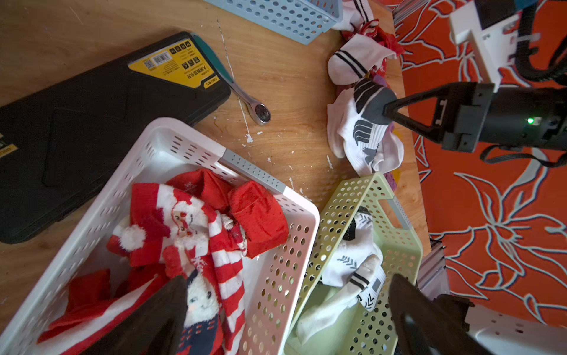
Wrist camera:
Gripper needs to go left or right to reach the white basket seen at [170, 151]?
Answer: Left.
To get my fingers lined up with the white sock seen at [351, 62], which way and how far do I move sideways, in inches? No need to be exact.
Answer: Right by 5 in.
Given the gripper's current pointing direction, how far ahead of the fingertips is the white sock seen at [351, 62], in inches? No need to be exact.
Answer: About 15 in.
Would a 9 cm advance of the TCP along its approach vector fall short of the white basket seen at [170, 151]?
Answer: Yes.
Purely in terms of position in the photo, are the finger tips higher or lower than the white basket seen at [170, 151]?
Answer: Lower.
